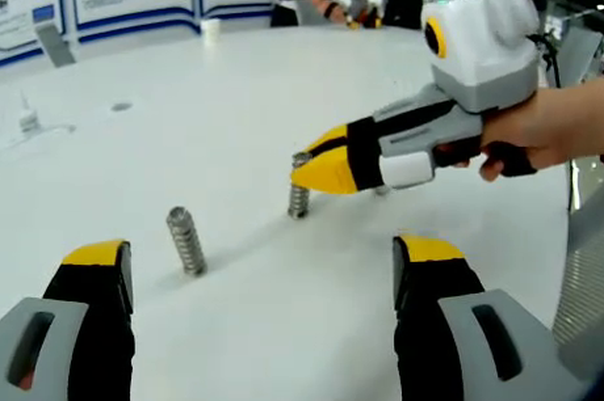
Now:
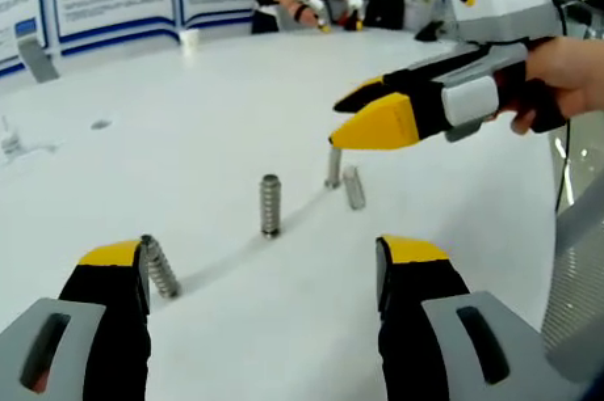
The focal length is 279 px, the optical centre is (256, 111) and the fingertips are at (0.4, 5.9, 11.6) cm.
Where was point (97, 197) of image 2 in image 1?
[117, 177]
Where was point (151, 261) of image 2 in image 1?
[182, 235]
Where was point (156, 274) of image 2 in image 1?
[185, 249]
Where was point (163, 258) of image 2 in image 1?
[194, 233]
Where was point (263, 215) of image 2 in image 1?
[291, 196]
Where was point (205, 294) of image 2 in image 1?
[228, 273]
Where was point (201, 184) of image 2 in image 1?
[225, 165]
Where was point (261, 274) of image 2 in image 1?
[285, 257]
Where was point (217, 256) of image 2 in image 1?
[242, 235]
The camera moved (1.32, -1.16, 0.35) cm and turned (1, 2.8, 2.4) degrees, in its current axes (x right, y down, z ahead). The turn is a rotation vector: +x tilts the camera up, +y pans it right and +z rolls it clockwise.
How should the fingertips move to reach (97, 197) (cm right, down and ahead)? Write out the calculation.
Same point in image 1: (117, 177)
Lens distortion: too large to triangulate
Estimated depth ≈ 25.7 cm
Right of the camera ≈ -17.3 cm
Down from the camera ≈ 9.3 cm
From the fingertips = (right, down, depth) − fingertips = (-17.3, 9.3, 25.7) − (0.4, 5.9, 11.6) = (-17.7, 3.4, 14.1) cm
If I closed now, would that point be between the fingertips? no
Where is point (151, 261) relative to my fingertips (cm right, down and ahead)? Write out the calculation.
Same point in image 1: (182, 235)
Lens distortion: too large to triangulate
Estimated depth ≈ 14.1 cm
Right of the camera ≈ -6.3 cm
Down from the camera ≈ 9.0 cm
From the fingertips = (right, down, depth) − fingertips = (-6.3, 9.0, 14.1) − (0.4, 5.9, 11.6) = (-6.7, 3.1, 2.5) cm
If I closed now, would that point be between the fingertips? no
